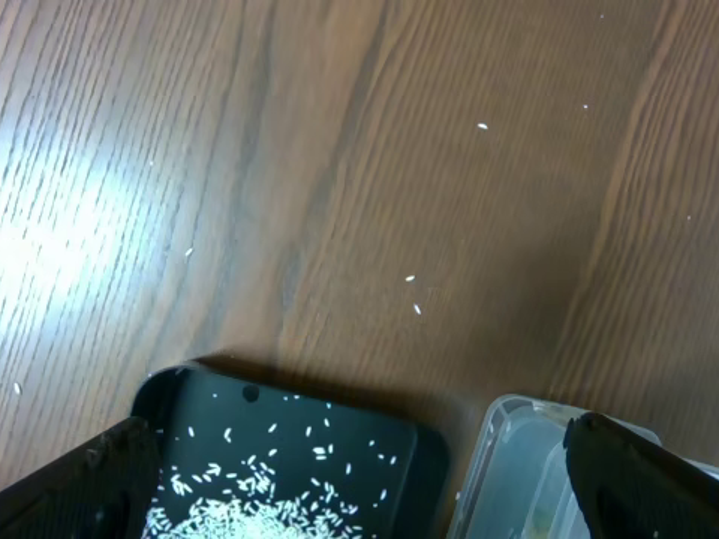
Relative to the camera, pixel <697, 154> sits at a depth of 0.362 m.
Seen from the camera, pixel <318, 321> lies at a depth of 0.319 m.
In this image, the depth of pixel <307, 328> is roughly 0.318 m.
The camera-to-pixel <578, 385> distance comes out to 0.354 m.
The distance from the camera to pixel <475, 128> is 0.331 m.
